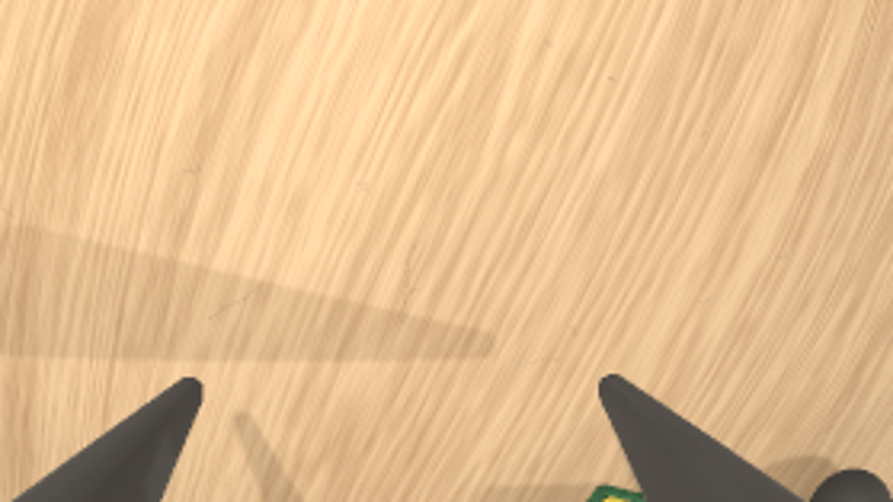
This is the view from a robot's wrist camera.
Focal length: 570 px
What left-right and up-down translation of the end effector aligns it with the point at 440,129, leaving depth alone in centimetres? right by 1.0 cm / up by 6.2 cm
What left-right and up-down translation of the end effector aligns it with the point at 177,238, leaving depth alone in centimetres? left by 5.9 cm / up by 3.6 cm
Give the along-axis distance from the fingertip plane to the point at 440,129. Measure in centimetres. 1.8 cm
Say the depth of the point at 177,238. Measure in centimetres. 14.3 cm
